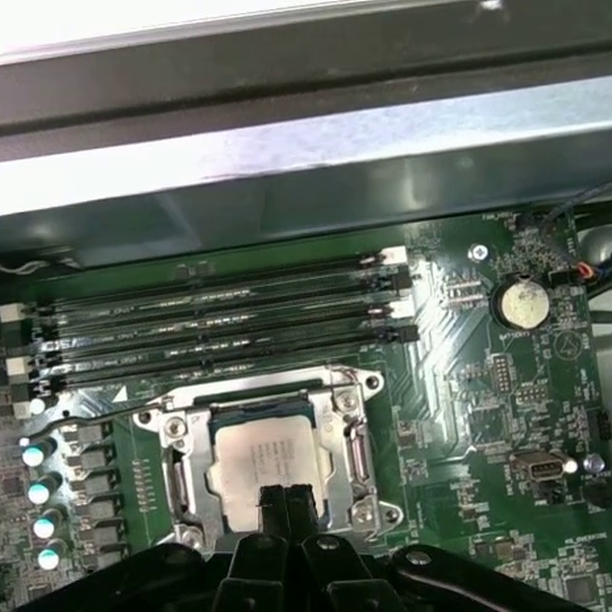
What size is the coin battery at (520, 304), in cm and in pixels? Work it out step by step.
Real size ≈ 2.3 cm
Endpoints: (492, 304), (550, 304)
Size in the image = 550 − 492 = 58 px
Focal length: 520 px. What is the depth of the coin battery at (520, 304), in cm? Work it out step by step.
Distance from the camera = focal length × real size / size in the image = 520 × 2.3 / 58 = 20.6 cm
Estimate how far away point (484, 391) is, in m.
0.219
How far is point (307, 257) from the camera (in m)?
0.216
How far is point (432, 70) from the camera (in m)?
0.066
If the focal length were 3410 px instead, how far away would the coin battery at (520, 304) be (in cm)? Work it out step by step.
Distance from the camera = focal length × real size / size in the image = 3410 × 2.3 / 58 = 135.2 cm
